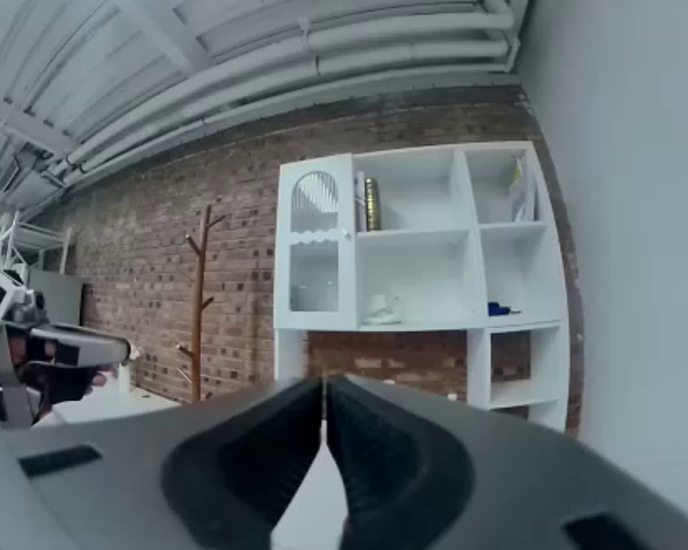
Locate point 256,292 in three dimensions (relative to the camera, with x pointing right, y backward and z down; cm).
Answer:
(-45.6, -125.5, 9.5)

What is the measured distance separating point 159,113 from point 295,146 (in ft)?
3.52

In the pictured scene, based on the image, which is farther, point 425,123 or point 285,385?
point 425,123

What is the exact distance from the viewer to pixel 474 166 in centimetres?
91.8

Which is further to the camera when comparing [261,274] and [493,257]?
[261,274]

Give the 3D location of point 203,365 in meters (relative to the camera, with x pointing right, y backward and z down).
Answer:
(-0.790, -1.266, 0.529)

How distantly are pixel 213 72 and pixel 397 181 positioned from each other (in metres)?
1.18

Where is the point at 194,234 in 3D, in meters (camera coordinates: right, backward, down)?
(-0.945, -1.410, -0.249)

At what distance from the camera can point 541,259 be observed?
0.79 meters

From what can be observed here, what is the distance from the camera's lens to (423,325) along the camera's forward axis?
2.565 feet

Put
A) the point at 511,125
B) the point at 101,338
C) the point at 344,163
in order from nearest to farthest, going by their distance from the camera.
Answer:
the point at 101,338
the point at 344,163
the point at 511,125

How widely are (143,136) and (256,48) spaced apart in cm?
106.1

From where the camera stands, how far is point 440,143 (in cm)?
116.8

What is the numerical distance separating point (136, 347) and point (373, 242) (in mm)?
1750

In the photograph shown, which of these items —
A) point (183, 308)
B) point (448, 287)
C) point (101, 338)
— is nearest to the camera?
point (101, 338)

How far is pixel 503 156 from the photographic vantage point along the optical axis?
83.9 cm

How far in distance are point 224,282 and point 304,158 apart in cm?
84.2

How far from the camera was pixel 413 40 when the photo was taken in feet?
3.08

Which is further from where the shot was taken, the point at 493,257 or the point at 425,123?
the point at 425,123

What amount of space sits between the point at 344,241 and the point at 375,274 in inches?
11.03

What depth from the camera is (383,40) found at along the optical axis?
94.2cm

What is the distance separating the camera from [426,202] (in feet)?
3.50

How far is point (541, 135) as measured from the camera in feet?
3.47
